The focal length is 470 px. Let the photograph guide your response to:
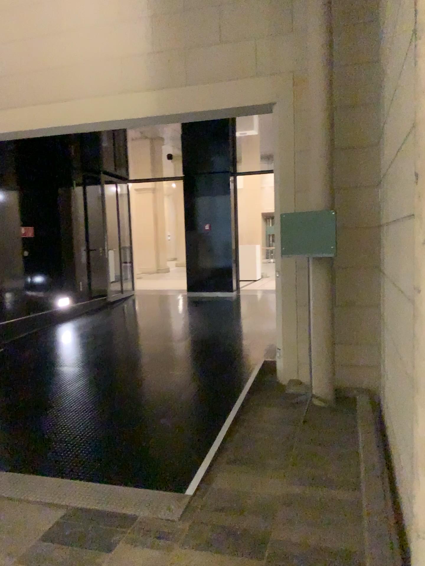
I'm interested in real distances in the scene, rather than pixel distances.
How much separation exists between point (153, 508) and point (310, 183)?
2949 millimetres

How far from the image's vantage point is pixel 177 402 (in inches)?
168

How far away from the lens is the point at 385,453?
10.4 feet

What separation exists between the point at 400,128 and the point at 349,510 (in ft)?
7.01

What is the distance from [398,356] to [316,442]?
135 centimetres

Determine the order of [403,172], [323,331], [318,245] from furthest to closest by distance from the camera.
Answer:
[323,331], [318,245], [403,172]

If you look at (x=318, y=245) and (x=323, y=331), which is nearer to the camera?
(x=318, y=245)

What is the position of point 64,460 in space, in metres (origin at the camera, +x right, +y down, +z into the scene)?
(-1.05, 1.26, 3.32)

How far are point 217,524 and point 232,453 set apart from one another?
34.4 inches

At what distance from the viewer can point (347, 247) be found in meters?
4.79

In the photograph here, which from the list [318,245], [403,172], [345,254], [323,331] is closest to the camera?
[403,172]

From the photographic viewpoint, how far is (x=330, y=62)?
4.20 m

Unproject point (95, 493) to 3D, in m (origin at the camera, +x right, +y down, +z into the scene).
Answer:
(-0.74, 1.32, 2.95)

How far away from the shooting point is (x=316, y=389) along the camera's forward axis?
449 centimetres

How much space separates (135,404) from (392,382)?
2293 mm

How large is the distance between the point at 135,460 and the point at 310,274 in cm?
222

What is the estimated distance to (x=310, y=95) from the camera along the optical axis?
13.9ft

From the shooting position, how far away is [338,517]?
263 centimetres

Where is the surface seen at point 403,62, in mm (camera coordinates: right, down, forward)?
(963, -1117, 2400)

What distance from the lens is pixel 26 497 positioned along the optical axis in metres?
2.91

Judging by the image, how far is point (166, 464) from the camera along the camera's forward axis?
3268 mm
